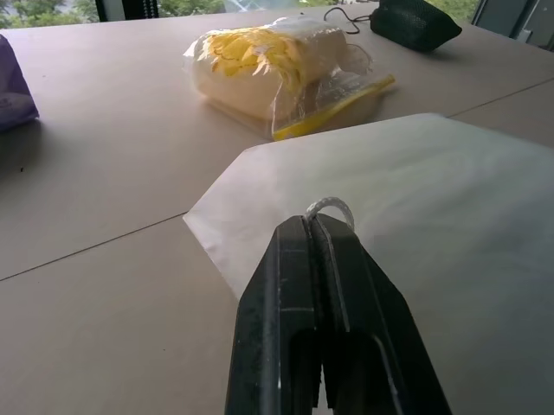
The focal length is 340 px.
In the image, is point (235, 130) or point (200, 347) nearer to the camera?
point (200, 347)

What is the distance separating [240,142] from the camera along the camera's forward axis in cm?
25.8

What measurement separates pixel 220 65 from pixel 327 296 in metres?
0.273

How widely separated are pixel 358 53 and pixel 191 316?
0.344 metres

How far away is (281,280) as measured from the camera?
6.6 cm

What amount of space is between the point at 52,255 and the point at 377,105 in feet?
0.924

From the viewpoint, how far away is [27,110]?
25.8 cm

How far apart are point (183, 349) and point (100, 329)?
0.037 m

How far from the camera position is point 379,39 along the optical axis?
1.657 feet

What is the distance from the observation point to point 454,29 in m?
0.473

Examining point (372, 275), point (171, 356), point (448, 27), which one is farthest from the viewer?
point (448, 27)

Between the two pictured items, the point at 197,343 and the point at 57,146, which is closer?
the point at 197,343

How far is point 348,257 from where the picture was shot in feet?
0.228

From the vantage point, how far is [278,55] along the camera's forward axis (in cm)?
28.0

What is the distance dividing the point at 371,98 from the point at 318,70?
0.194ft

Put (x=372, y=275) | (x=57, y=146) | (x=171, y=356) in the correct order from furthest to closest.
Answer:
(x=57, y=146) > (x=171, y=356) > (x=372, y=275)

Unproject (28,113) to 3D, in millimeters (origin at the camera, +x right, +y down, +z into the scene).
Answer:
(-191, -73, 259)

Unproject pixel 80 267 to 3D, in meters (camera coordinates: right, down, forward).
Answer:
(-0.098, 0.030, 0.168)

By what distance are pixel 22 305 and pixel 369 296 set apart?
0.524ft

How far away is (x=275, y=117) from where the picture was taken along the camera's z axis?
27.5cm

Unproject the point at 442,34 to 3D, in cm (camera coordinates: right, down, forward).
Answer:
(23.2, -24.4, 47.2)

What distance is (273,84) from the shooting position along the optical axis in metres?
0.273

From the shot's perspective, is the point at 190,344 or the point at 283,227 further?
the point at 190,344
